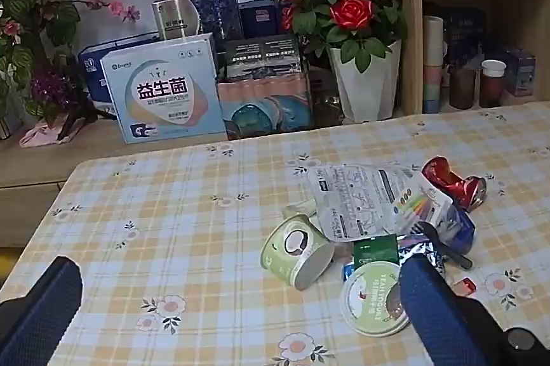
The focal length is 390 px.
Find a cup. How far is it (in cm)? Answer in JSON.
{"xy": [296, 252], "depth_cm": 43.7}
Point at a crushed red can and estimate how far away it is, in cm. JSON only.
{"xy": [466, 192], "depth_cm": 49.3}
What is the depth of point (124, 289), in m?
0.511
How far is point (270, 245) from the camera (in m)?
0.456
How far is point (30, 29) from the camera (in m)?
0.993
